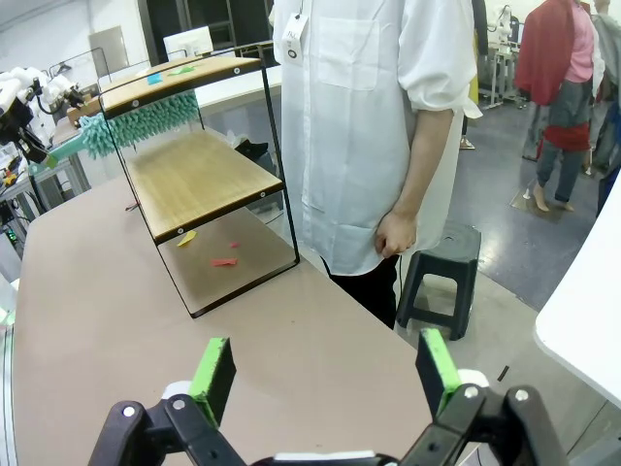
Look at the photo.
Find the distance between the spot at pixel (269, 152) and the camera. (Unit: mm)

2355

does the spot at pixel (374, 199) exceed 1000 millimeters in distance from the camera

No.

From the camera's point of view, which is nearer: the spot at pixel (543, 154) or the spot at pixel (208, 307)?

spot at pixel (208, 307)

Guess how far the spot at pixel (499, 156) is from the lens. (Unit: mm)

2734

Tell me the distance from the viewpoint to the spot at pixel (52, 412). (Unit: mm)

389

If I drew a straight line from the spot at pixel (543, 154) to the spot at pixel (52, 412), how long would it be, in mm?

2567

